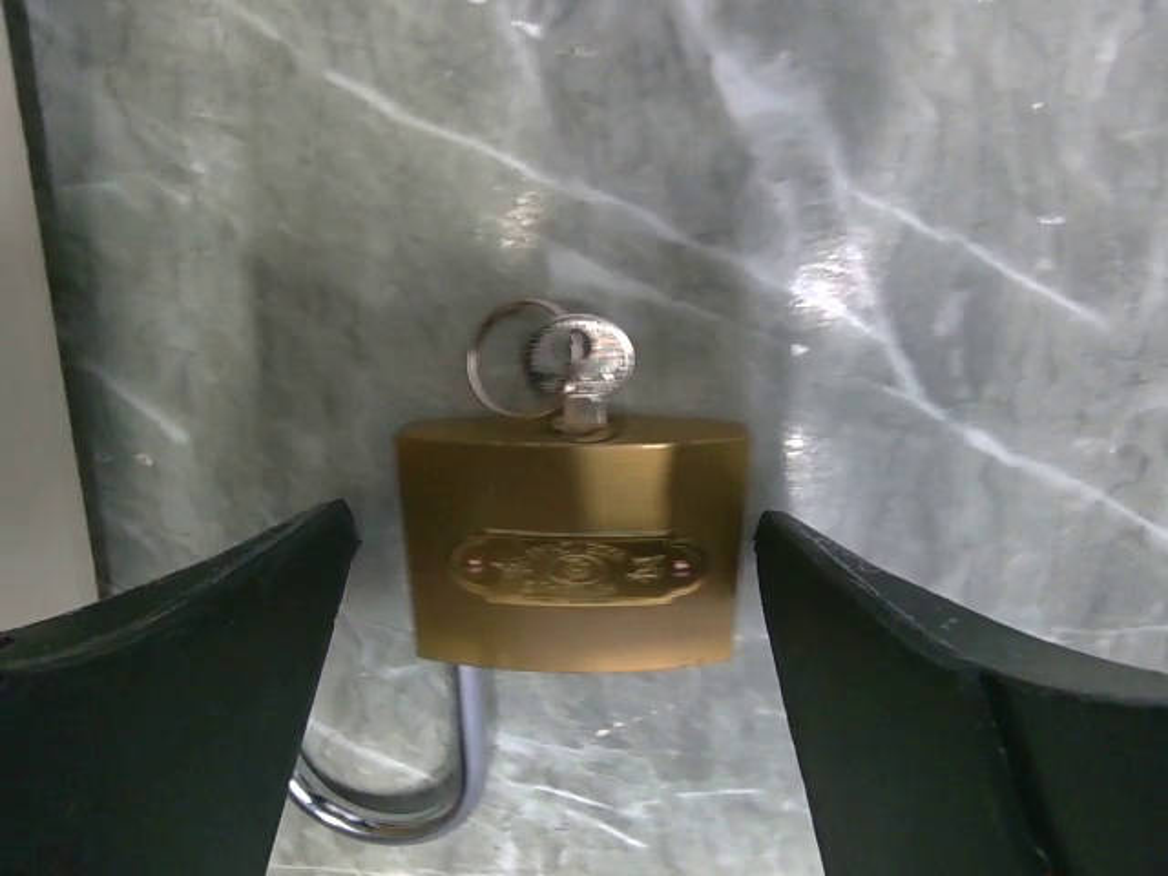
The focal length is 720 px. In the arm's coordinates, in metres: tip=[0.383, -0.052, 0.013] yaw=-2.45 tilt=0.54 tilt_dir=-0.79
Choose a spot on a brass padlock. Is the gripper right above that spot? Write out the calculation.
Brass padlock: pixel (573, 533)
Going straight down, the gripper lands at: (553, 527)
Offset right in the picture ≈ 0.006 m
Offset up in the picture ≈ 0.006 m
Picture right, in the arm's axes = (cos(yaw), sin(yaw)) = (cos(-2.45), sin(-2.45)) = (-0.770, -0.638)
Picture up, in the arm's axes = (-sin(yaw), cos(yaw)) = (0.638, -0.770)
Move = offset right · picture right + offset up · picture up = 0.006 · (-0.770, -0.638) + 0.006 · (0.638, -0.770) = (-0.001, -0.008) m
Target = tip + move = (0.383, -0.052) + (-0.001, -0.008) = (0.382, -0.060) m
Length of the move = √((-0.001)² + (-0.008)²) = 0.008 m
Lined up (within 0.02 m)? 0.008 < 0.02, so yes
